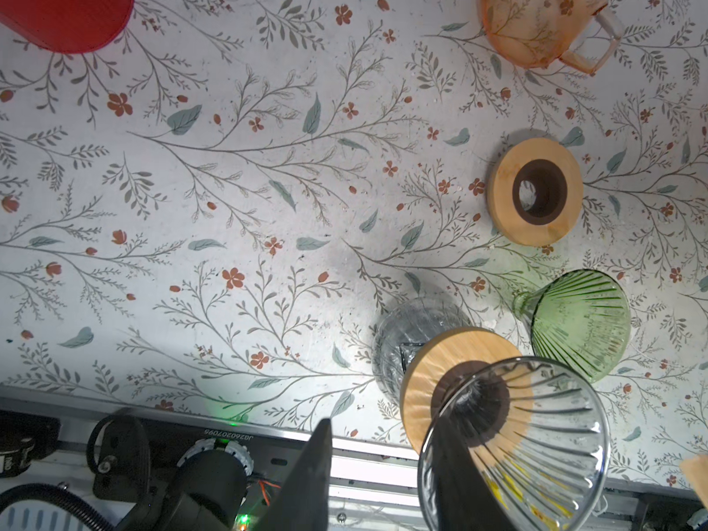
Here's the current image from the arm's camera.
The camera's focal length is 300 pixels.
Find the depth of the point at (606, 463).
152mm
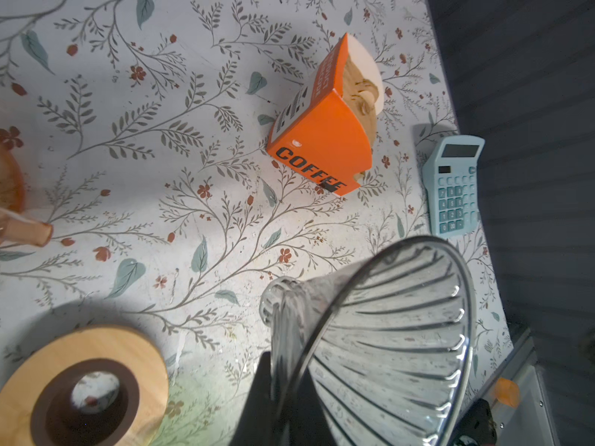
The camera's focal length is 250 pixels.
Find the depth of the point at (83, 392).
179mm
